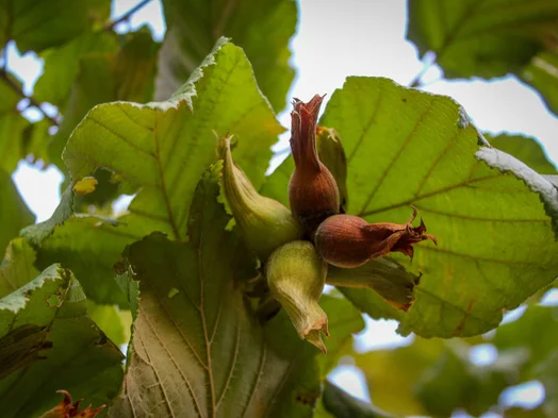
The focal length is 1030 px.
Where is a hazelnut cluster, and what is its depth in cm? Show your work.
Pixel: (308, 224)
Opposite edges: (295, 99), (325, 350)
Size in the image = √((325 - 295)² + (350 - 99)²) = 253 px
True size ≈ 7.7 cm
Depth = focal length × true size / size in the image = 1030 × 7.7 / 253 = 31.3 cm
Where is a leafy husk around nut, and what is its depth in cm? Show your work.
Pixel: (310, 170)
Opposite edges: (302, 102), (313, 232)
Size in the image = √((313 - 302)² + (232 - 102)²) = 130 px
True size ≈ 4.0 cm
Depth = focal length × true size / size in the image = 1030 × 4.0 / 130 = 31.7 cm
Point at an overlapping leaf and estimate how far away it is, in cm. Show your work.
Pixel: (159, 162)
Opposite edges: (39, 262), (252, 74)
Size in the image = √((252 - 39)² + (262 - 74)²) = 284 px
True size ≈ 9.6 cm
Depth = focal length × true size / size in the image = 1030 × 9.6 / 284 = 34.8 cm
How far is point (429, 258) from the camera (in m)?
0.36
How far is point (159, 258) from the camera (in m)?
0.33
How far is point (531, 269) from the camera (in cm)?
33.8
